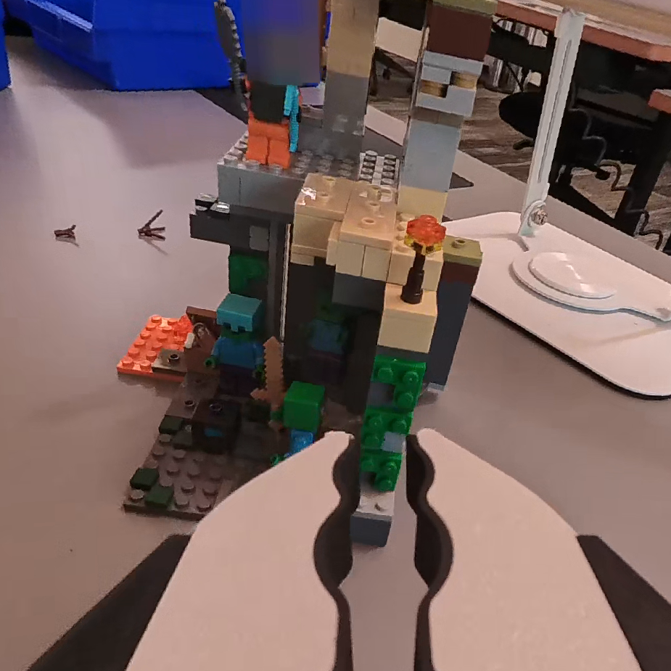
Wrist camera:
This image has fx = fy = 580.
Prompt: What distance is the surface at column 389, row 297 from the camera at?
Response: 0.183 m

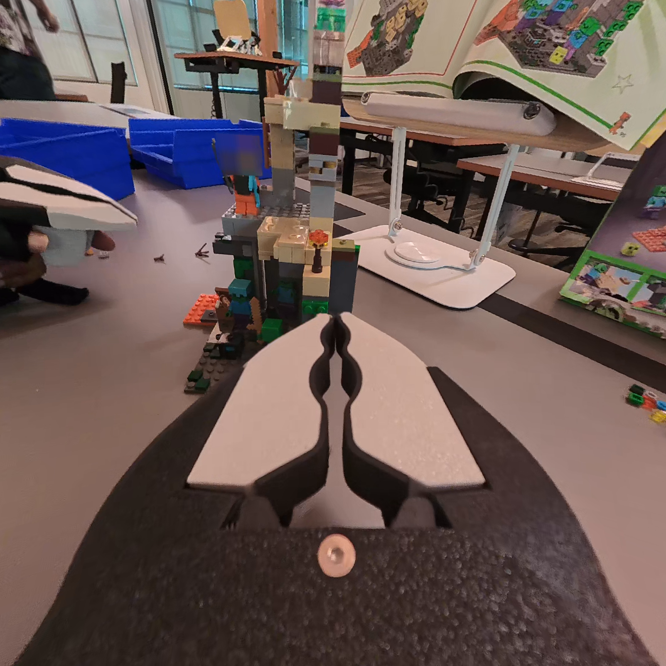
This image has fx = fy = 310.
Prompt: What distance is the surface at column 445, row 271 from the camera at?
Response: 0.395 m

